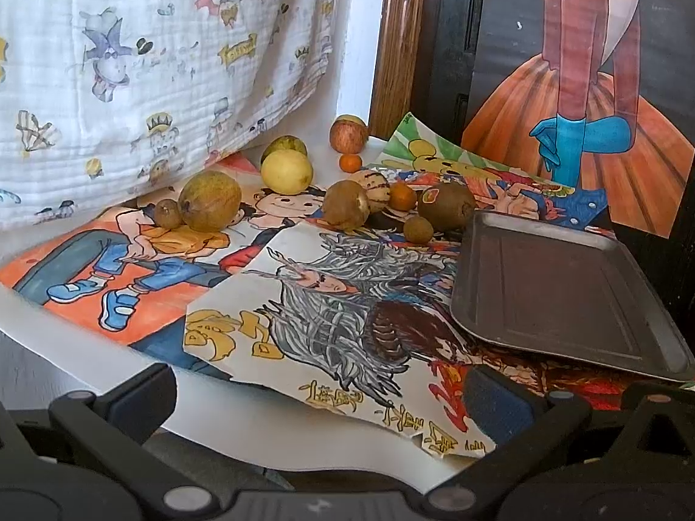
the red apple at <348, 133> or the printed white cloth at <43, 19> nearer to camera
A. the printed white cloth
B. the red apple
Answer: A
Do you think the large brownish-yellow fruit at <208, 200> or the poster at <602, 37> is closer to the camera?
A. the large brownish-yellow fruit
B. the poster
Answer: A
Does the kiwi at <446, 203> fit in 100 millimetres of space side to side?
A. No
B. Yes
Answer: B
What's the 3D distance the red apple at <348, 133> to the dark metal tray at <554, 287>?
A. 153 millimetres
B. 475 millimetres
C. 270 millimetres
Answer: B
